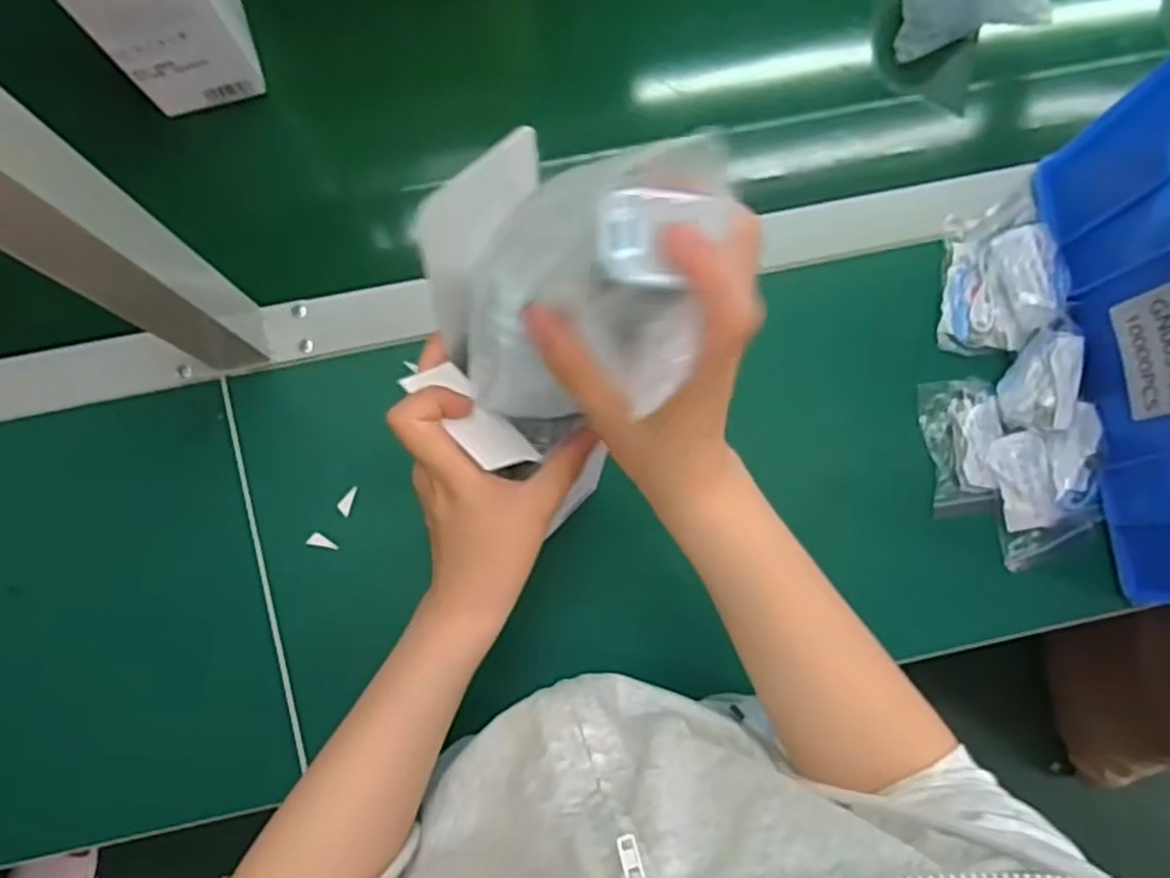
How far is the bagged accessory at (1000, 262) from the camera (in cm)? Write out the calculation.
Opposite edges: (1013, 192), (1013, 354)
Actual span ≈ 11.6 cm
Span in pixels = 354 − 192 = 162 px
Focal length ≈ 750 px
Depth = focal length × actual span ÷ span in pixels = 750 × 11.6 ÷ 162 = 53.7 cm
